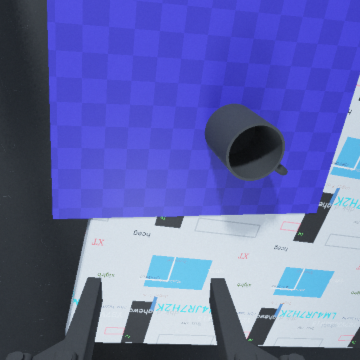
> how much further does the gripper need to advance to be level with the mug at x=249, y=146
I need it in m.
Around 0.342 m forward.
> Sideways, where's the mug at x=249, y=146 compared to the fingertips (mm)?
For the mug at x=249, y=146: 119 mm to the right.
